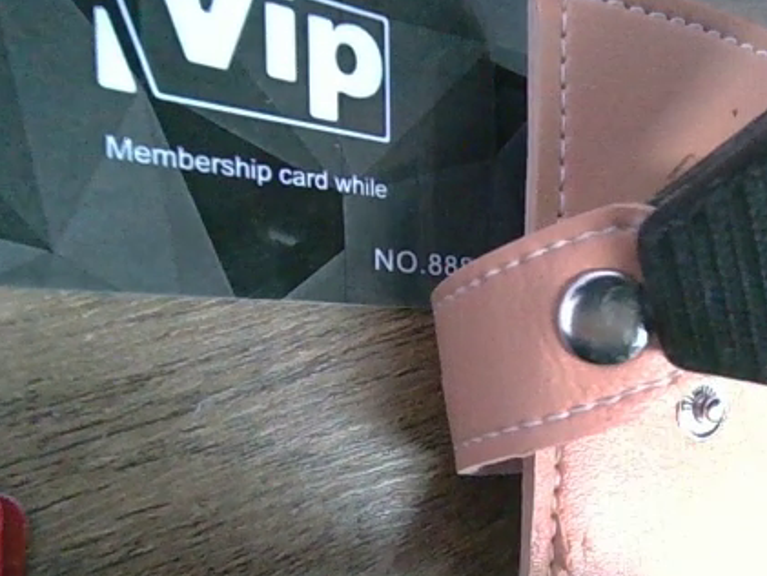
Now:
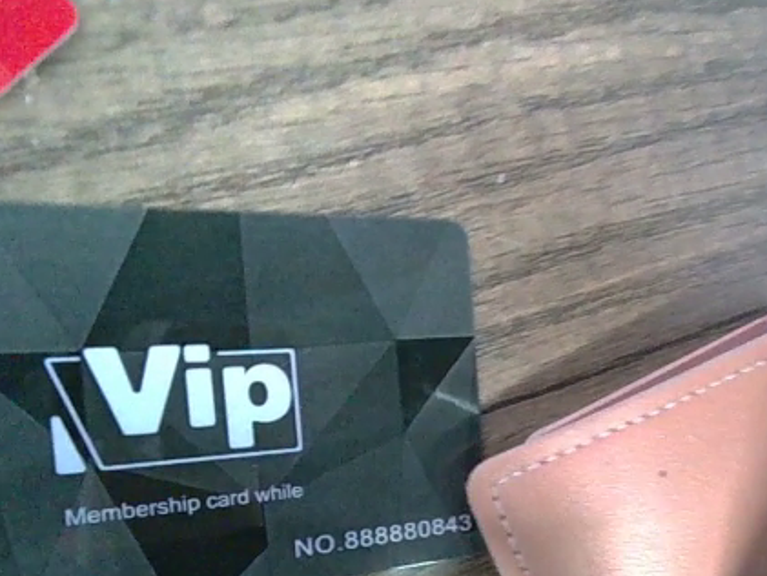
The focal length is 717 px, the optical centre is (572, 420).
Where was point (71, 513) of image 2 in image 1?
[114, 142]
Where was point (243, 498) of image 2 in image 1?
[321, 181]
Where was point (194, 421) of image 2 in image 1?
[271, 70]
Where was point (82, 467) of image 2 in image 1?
[132, 86]
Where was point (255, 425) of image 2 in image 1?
[341, 97]
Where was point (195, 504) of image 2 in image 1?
[266, 173]
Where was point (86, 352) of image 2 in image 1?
out of view
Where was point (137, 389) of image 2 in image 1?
[206, 6]
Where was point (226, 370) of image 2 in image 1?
[312, 19]
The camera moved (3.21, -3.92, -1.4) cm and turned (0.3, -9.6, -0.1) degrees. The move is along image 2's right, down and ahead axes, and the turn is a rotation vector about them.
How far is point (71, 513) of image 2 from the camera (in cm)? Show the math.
Match in image 1: (114, 142)
Lens distortion: small
Corrected for the turn = (114, 142) rotated by (-0.3, 9.6, 0.1) degrees = (269, 169)
Disparity in y = 169 - 513 = -344 px
Pixels from centre = 169 - 420 = -251 px
Depth = (focal length * move down - pixels from centre * move ahead) / disparity = (717 * (-3.92) - (-251) * (-1.4)) / (-344) = (-2810.64 - 351.4) / (-344) = -3162.04 / (-344) = 9.2 cm
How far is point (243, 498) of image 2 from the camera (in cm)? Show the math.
Match in image 1: (321, 181)
Lens distortion: small
Corrected for the turn = (321, 181) rotated by (-0.3, 9.6, 0.1) degrees = (450, 195)
Disparity in y = 195 - 498 = -303 px
Pixels from centre = 195 - 420 = -225 px
Depth = (focal length * move down - pixels from centre * move ahead) / disparity = (717 * (-3.92) - (-225) * (-1.4)) / (-303) = (-2810.64 - 315) / (-303) = -3125.64 / (-303) = 10.3 cm
